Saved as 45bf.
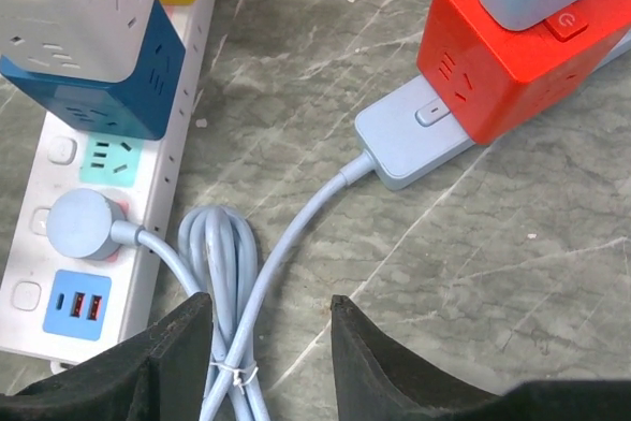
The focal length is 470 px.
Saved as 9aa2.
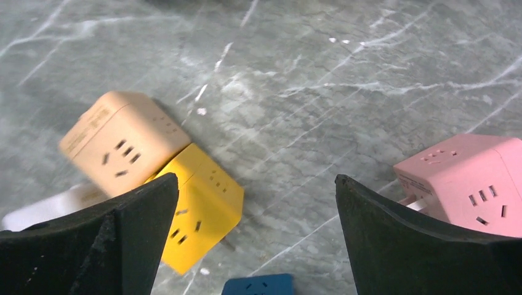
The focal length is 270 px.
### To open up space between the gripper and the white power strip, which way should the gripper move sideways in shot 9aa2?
right

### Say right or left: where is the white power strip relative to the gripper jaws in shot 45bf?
left

